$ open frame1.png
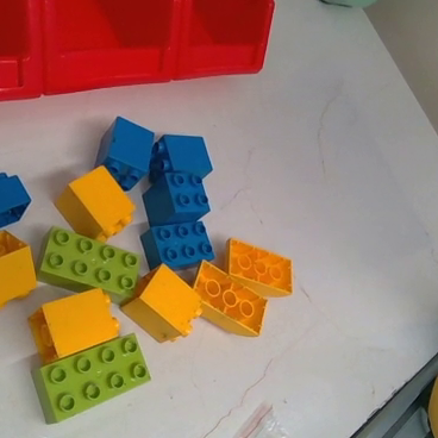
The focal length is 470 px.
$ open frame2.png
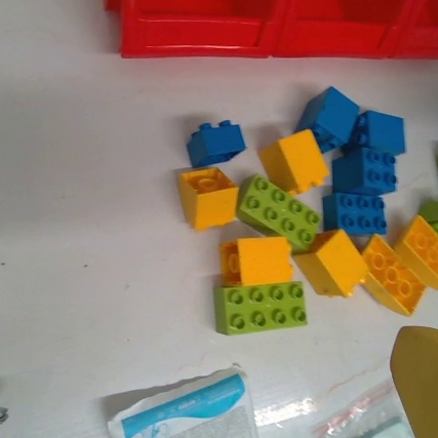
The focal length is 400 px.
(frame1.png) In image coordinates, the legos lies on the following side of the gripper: left.
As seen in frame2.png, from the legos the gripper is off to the left.
